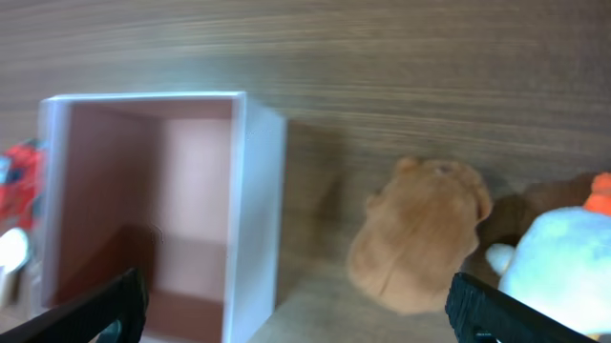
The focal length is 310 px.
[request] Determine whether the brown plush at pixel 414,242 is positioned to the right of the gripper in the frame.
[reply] Yep.
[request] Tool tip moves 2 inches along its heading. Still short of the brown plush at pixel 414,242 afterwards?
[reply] Yep.
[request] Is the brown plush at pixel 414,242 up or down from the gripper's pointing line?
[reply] Go down.
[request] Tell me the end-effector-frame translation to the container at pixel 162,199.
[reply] You'd move 5.9 inches to the left, 3.7 inches down and 8.3 inches forward.
